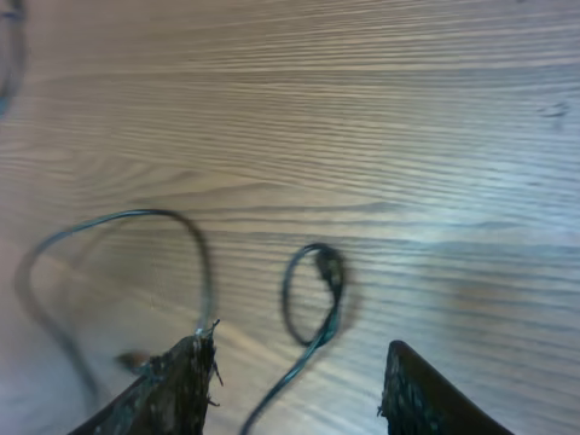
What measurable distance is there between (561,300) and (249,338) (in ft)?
0.705

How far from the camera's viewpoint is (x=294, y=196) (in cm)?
30.4

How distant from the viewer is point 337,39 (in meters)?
0.298

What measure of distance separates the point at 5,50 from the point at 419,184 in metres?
0.580

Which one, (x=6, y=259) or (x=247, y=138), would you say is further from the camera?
(x=6, y=259)

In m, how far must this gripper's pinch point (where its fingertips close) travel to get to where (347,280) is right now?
0.188

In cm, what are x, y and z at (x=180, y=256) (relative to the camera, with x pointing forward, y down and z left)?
(35.3, 3.5, 9.7)

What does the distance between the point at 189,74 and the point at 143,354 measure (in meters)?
0.264

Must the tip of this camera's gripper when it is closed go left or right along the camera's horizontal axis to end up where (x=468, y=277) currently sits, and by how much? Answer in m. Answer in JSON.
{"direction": "right", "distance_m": 0.109}

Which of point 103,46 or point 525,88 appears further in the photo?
point 103,46

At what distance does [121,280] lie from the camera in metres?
0.386

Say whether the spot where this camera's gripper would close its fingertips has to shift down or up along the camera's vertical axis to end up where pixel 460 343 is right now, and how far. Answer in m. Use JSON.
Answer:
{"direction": "down", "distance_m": 0.044}

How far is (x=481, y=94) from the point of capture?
246mm

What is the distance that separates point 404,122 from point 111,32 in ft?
1.133

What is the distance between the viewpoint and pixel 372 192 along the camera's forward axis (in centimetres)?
27.5

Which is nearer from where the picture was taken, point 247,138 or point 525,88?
point 525,88

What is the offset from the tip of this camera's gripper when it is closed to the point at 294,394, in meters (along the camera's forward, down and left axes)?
(0.195, 0.097, -0.001)

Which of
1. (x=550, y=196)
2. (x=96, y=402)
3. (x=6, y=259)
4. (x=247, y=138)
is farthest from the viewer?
(x=6, y=259)

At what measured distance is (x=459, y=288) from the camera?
0.797ft

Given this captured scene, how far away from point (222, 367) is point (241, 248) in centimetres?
9.9

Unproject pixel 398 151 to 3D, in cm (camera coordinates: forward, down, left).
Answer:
(26.9, -4.6, -7.5)

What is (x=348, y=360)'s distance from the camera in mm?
273

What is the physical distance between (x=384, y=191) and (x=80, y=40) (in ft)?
1.327

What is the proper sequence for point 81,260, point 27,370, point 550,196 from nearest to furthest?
point 550,196
point 81,260
point 27,370

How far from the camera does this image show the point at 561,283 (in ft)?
0.714

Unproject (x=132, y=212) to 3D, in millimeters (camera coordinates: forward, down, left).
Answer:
(387, -5, 154)

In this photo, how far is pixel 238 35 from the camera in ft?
1.128
